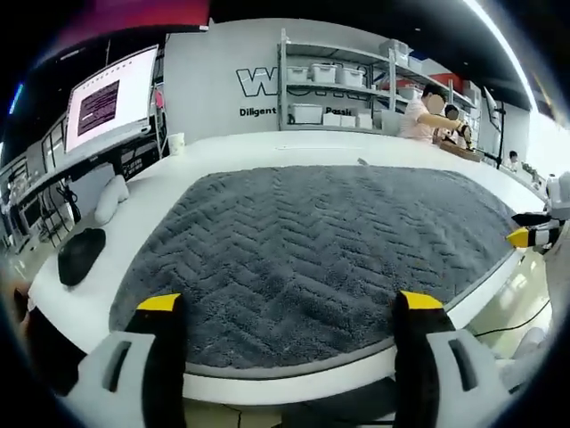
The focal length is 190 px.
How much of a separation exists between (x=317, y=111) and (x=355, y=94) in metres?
0.95

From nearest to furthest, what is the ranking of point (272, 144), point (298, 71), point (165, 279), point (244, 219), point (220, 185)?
point (165, 279), point (244, 219), point (220, 185), point (272, 144), point (298, 71)

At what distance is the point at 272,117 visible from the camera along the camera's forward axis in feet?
8.28

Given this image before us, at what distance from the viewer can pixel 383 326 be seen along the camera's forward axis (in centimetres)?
9.0

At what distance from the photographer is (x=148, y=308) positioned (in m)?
0.07

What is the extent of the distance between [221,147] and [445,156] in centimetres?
108.0

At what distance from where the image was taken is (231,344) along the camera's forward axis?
8.4cm

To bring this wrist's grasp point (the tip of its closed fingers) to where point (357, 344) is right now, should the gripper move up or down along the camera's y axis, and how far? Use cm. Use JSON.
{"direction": "down", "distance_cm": 2.3}

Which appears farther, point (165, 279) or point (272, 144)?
point (272, 144)

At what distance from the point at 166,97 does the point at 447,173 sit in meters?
3.10

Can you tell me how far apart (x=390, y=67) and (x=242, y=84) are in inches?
84.49

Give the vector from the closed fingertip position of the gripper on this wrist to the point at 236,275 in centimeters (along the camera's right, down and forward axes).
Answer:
(-3.6, -0.5, 0.7)

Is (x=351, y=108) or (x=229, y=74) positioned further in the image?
(x=351, y=108)

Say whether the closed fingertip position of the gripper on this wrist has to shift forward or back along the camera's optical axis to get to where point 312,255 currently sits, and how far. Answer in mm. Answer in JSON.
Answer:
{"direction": "forward", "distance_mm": 27}

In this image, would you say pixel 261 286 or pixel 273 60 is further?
pixel 273 60

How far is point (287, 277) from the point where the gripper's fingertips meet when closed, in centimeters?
0.8

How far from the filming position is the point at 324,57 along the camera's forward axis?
6.810 ft

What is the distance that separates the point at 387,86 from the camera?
7.335ft

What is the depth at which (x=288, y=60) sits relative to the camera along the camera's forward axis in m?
2.05

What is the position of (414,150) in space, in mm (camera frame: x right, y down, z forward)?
(574, -290, 688)

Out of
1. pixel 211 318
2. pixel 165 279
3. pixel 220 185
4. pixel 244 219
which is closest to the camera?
pixel 211 318

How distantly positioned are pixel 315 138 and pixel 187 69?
2.58 metres

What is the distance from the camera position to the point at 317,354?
80 millimetres

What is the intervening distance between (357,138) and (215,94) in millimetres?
2353

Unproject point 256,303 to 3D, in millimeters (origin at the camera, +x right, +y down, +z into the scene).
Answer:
(-21, 57, 110)

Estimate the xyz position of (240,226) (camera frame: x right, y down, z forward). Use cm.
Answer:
(-5.0, 1.2, 18.8)

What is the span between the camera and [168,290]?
11.2 centimetres
